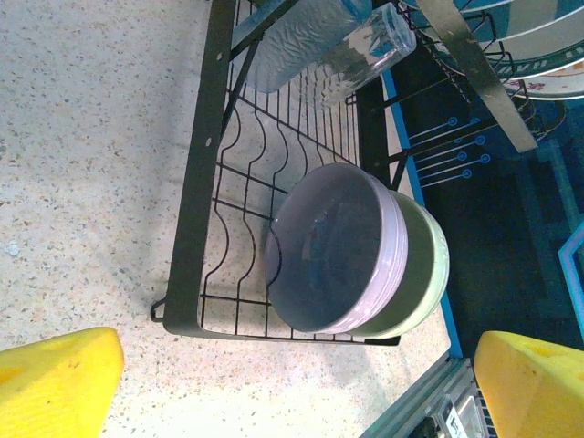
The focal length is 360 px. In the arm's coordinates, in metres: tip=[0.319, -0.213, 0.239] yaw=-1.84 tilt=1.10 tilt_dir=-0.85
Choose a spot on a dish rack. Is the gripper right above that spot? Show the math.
Dish rack: pixel (258, 141)
Going straight down, the gripper lands at: (56, 349)
Error right in the image ≈ 0.156 m
Error up in the image ≈ 0.234 m
Image right, in the arm's axes = (cos(yaw), sin(yaw)) = (cos(-1.84), sin(-1.84)) = (-0.266, -0.964)
Image up, in the arm's axes = (-sin(yaw), cos(yaw)) = (0.964, -0.266)
Move = error right · image right + error up · image up = 0.156 · (-0.266, -0.964) + 0.234 · (0.964, -0.266) = (0.184, -0.213) m
New position = tip + move = (0.319, -0.213) + (0.184, -0.213) = (0.503, -0.426) m
Length of the move = √(0.184² + (-0.213)²) = 0.281 m
Lined up (within 0.02 m)? 0.281 ≥ 0.02, so no
